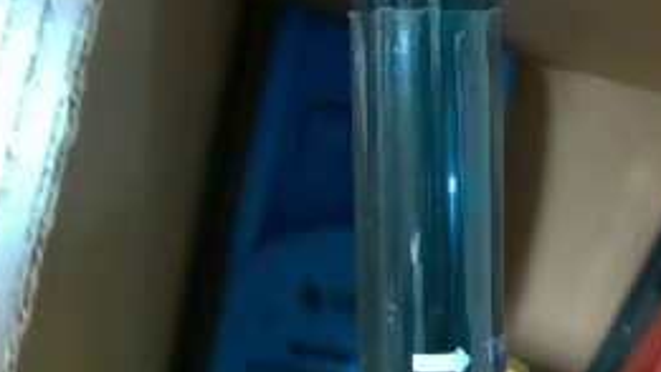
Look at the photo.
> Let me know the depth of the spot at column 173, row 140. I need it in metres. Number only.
0.152
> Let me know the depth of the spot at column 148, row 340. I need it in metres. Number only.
0.161
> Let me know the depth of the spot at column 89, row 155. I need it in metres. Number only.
0.114
